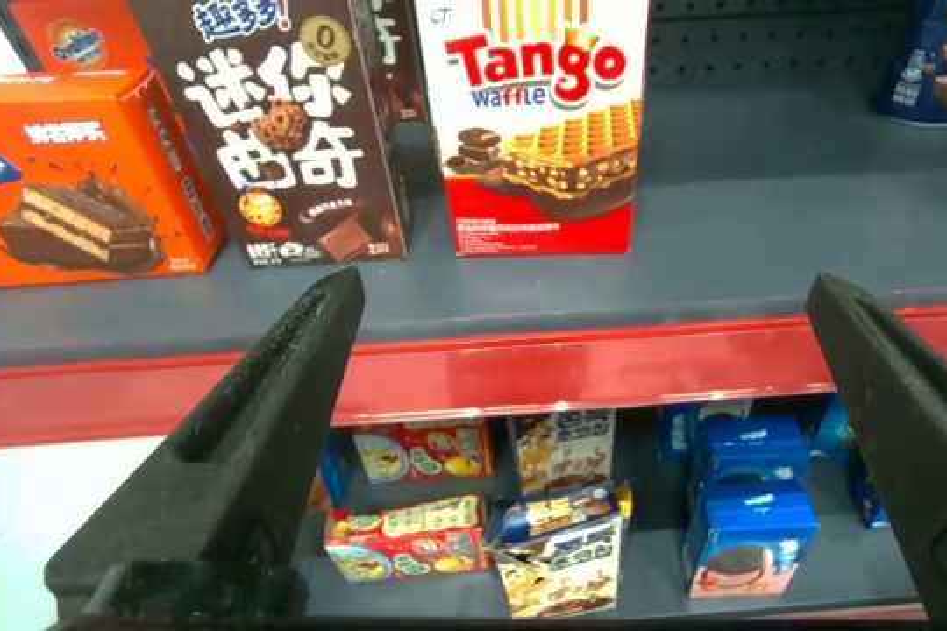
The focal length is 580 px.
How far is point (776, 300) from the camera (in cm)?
29.1
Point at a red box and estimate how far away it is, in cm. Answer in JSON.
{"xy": [409, 542], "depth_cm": 55.6}
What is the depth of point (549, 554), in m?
0.482
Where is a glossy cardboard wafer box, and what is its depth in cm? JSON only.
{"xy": [97, 212], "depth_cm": 28.8}
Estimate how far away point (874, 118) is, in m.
0.447
